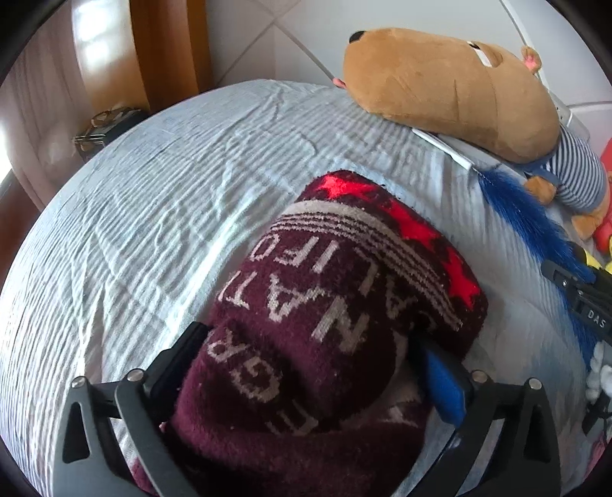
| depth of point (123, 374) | 95 mm. |
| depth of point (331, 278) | 86 mm. |
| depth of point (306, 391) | 76 mm. |
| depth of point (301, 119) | 245 mm. |
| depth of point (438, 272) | 101 mm. |
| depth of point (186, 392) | 65 mm. |
